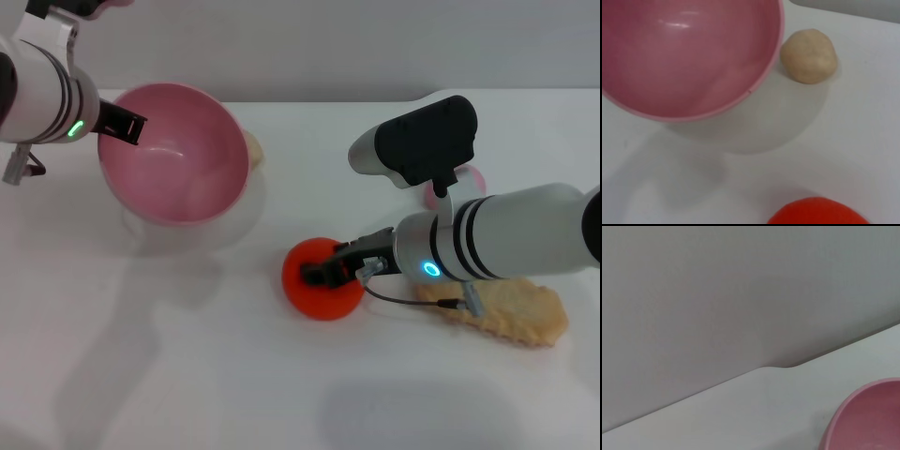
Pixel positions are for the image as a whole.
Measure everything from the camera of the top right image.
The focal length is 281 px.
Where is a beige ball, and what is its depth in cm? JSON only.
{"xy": [809, 56], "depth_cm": 28.3}
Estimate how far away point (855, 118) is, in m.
0.28
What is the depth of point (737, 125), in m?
0.30
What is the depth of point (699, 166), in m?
0.28
